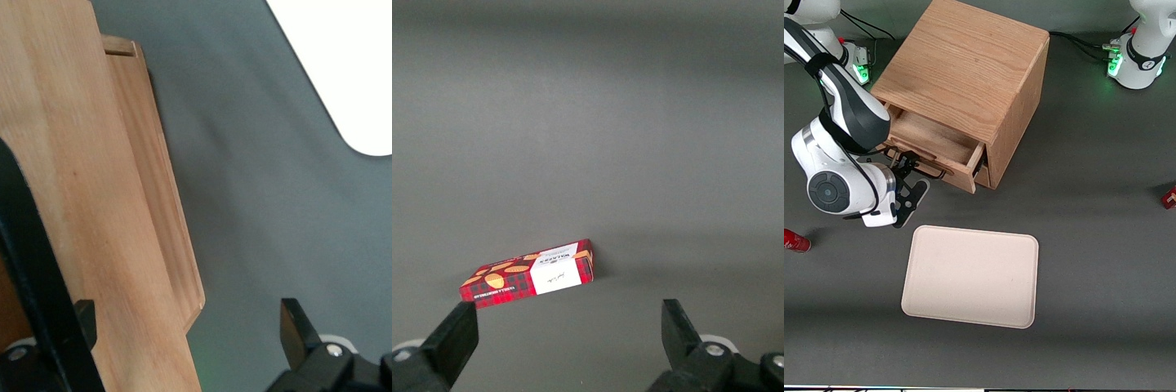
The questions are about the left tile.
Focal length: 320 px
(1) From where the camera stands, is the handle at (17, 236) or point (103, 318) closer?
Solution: the handle at (17, 236)
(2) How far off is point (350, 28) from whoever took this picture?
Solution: approx. 26.1 cm
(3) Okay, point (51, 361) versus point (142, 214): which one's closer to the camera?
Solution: point (51, 361)
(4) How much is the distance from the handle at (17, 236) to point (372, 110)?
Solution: approx. 29.0 cm
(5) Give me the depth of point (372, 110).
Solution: approx. 27.2 cm
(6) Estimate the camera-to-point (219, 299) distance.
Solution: approx. 42.5 cm
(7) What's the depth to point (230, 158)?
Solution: approx. 35.2 cm
